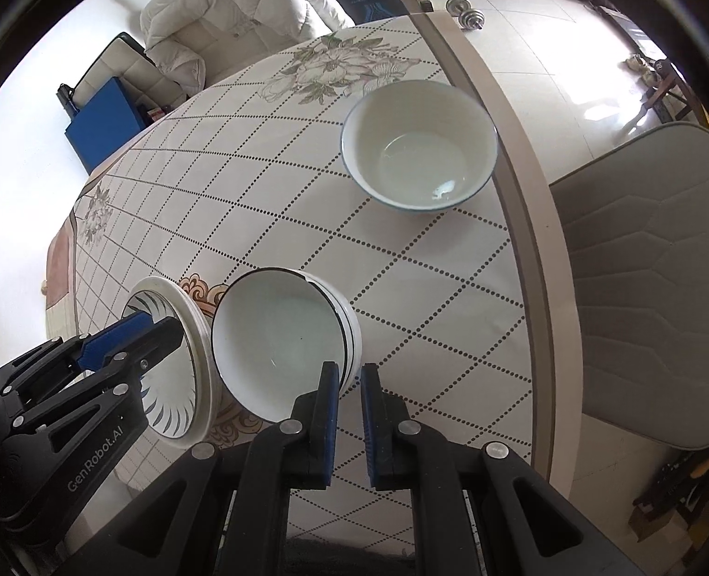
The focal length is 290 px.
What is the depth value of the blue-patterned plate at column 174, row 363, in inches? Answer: ~11.0 in
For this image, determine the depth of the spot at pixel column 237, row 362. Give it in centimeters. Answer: ~21.2 cm
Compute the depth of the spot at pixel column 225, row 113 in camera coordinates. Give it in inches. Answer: ~12.0 in
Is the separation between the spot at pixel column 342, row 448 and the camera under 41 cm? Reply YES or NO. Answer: YES
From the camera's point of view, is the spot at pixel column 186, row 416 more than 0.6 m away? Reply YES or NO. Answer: NO
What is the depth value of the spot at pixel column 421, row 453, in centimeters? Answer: ~6.3 cm
